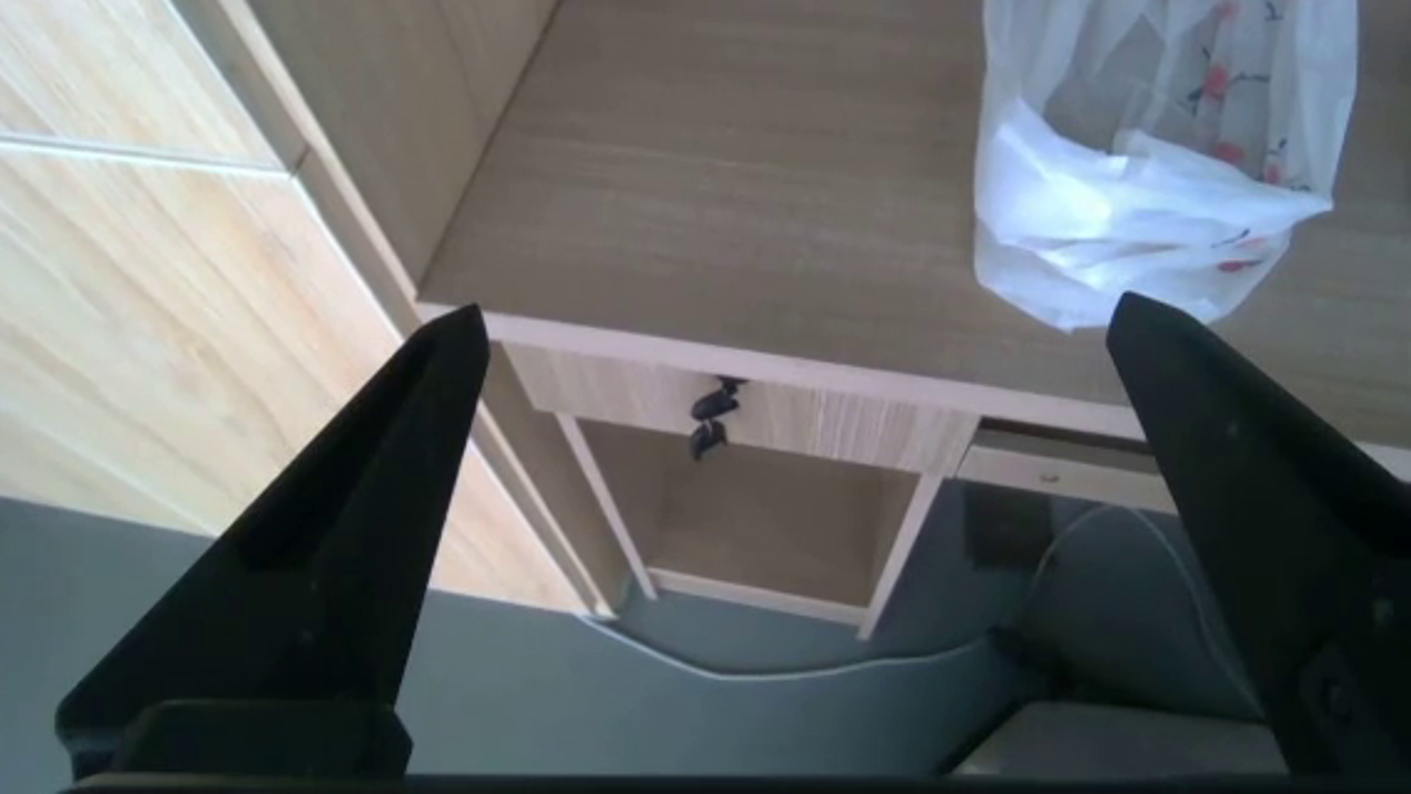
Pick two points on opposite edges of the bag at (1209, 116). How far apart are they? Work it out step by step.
Physical size ≈ 18.8 cm
Endpoints: (980, 116), (1350, 116)
Size in the image = 1350 − 980 = 370 px
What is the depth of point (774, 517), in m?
1.005
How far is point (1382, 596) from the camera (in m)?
0.078
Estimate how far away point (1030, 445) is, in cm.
51.3
